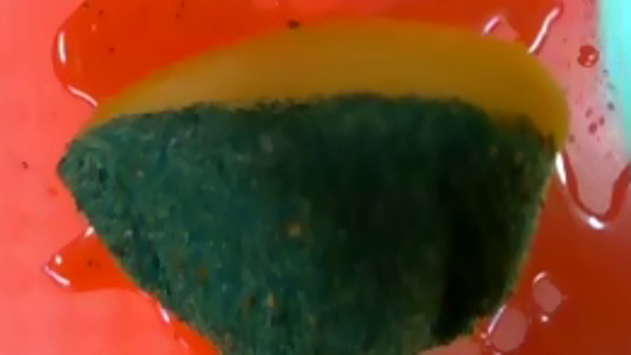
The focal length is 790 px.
### which of the spot at <66, 257> and the sponge at <310, 257> does the camera see from farther away
the spot at <66, 257>

### What's the distance from my viewpoint to the spot at <134, 220>?
3.2 in

### depth from camera for the spot at <187, 39>
9.9 in

